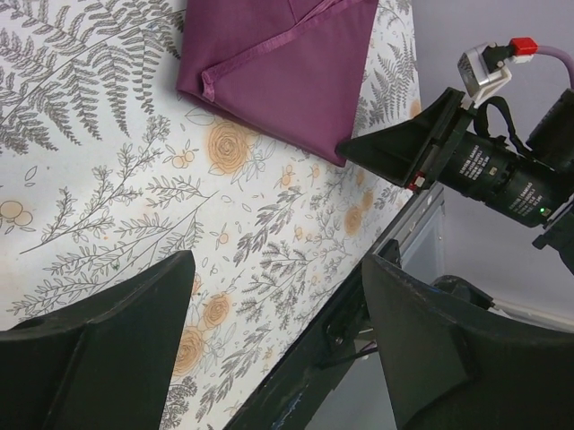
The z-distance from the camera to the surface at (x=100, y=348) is 7.4 centimetres.
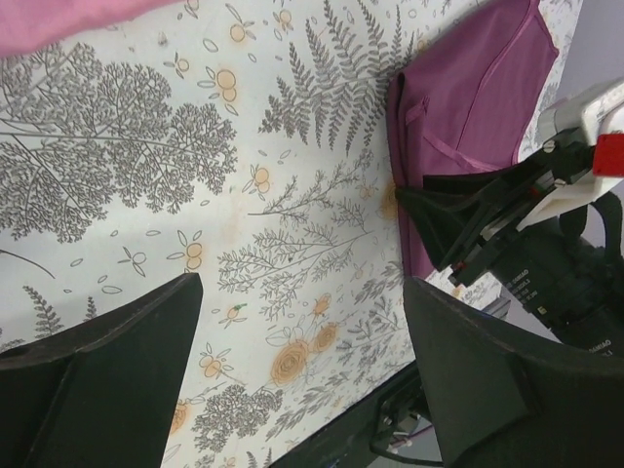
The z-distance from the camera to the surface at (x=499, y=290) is 65.5 centimetres.
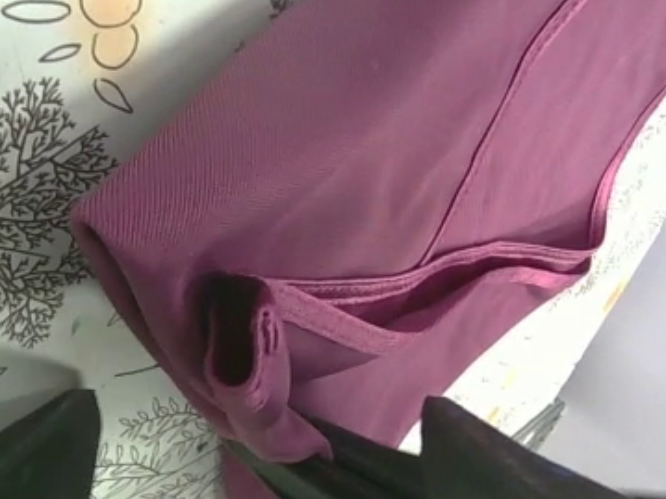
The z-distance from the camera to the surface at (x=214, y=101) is 12.6 centimetres.
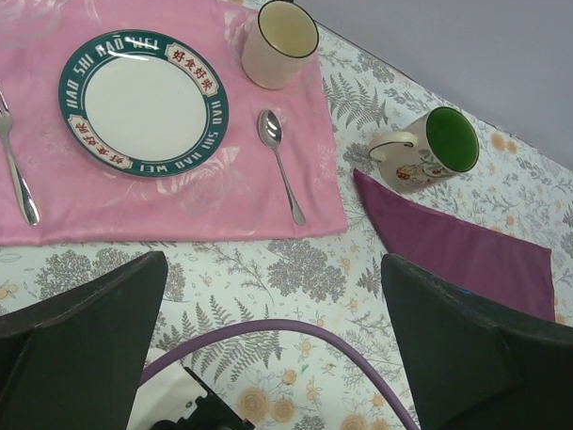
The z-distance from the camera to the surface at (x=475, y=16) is 56.9 centimetres.
